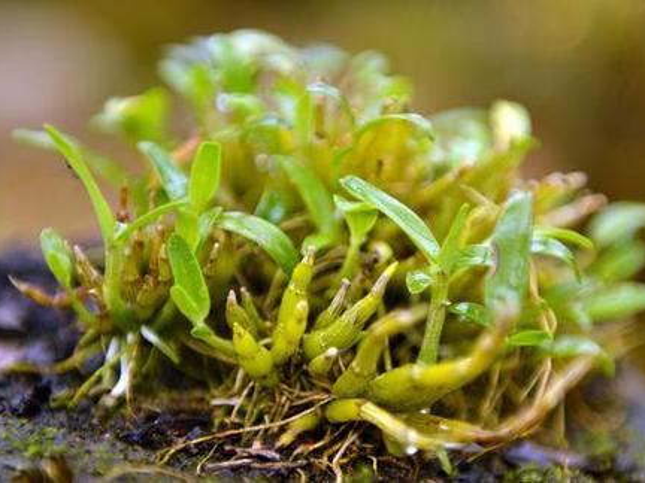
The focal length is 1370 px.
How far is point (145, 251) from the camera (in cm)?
19.7
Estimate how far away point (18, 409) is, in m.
0.190
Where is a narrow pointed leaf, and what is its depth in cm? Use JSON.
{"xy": [511, 255], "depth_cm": 17.7}
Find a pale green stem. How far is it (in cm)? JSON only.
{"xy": [435, 319], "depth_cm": 18.5}
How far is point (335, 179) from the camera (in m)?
0.208
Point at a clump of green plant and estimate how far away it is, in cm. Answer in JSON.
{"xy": [339, 255], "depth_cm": 20.3}
